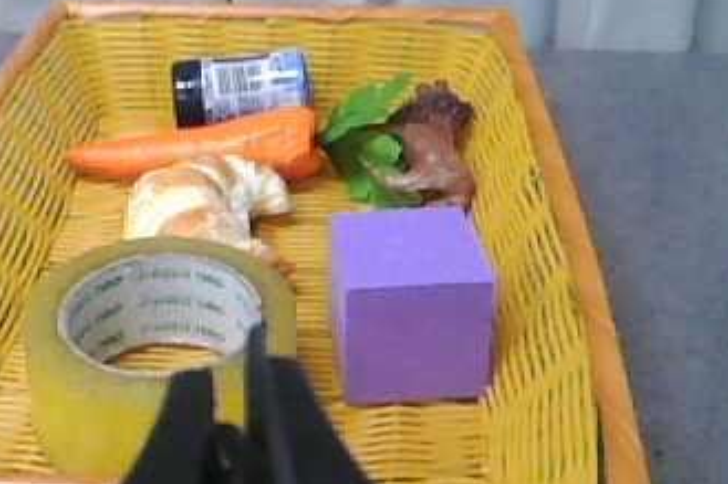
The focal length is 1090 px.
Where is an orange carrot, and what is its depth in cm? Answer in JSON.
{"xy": [191, 146], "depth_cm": 59.2}
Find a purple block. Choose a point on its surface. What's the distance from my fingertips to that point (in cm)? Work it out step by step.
Where the fingertips would meet: pixel (247, 449), depth ≈ 11.7 cm
Purple block: pixel (410, 301), depth ≈ 43.3 cm
Forward = object depth − fingertip depth = 43.3 − 11.7 = 31.6 cm
Right of the fingertips ≈ 7.3 cm
Down from the fingertips ≈ 2.8 cm
Straight-line distance = √(forward² + right² + down²) = √(31.6² + 7.3² + 2.8²) = 32.6 cm
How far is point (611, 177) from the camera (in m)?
0.64
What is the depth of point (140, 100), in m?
0.67
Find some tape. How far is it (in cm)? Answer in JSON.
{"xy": [138, 350], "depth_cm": 49.3}
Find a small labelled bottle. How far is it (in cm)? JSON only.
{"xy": [242, 82], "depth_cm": 62.7}
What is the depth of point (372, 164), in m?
0.59
